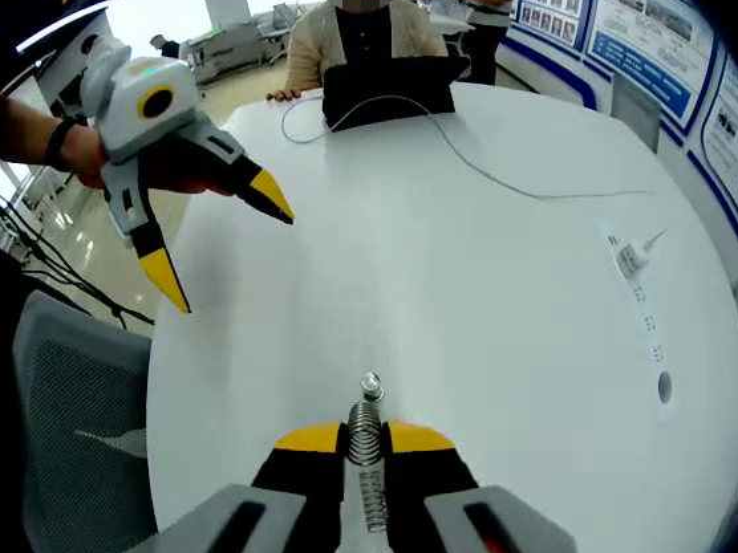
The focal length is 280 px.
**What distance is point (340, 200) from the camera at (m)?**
Approximately 0.316 m.

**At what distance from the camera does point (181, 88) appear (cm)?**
About 12.2 cm from the camera.

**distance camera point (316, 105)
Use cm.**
About 46.2 cm from the camera.

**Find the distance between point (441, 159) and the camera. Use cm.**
About 35.0 cm from the camera.

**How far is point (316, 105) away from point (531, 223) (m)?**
About 0.432 m, straight-line.

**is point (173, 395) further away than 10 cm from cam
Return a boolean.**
true

